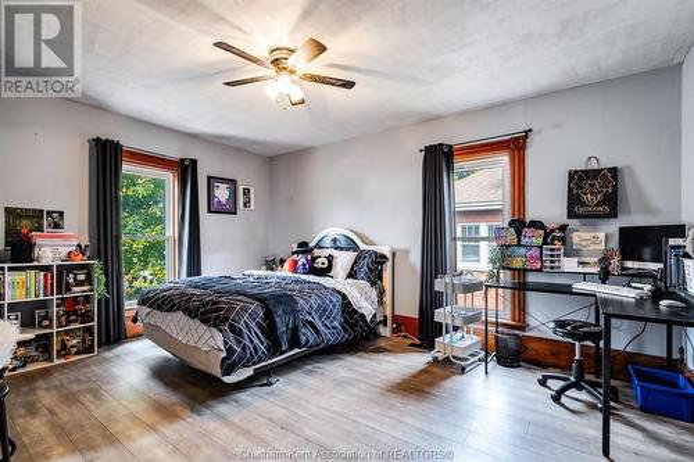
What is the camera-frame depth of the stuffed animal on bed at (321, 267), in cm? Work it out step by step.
Opposite edges: (322, 255), (322, 276)
Actual span parallel to the image plane ≈ 25.9 cm
Span in pixels = 276 − 255 = 21 px
Focal length ≈ 350 px
Distance from the camera = focal length × actual span / span in pixels = 350 × 25.9 / 21 = 431.7 cm
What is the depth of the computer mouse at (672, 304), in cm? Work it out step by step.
Opposite edges: (659, 304), (685, 304)
Actual span parallel to the image plane ≈ 15.3 cm
Span in pixels = 685 − 659 = 26 px
Distance from the camera = focal length × actual span / span in pixels = 350 × 15.3 / 26 = 206.0 cm
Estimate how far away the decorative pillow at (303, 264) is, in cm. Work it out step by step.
Opposite edges: (303, 254), (303, 274)
Actual span parallel to the image plane ≈ 25.7 cm
Span in pixels = 274 − 254 = 20 px
Distance from the camera = focal length × actual span / span in pixels = 350 × 25.7 / 20 = 449.8 cm
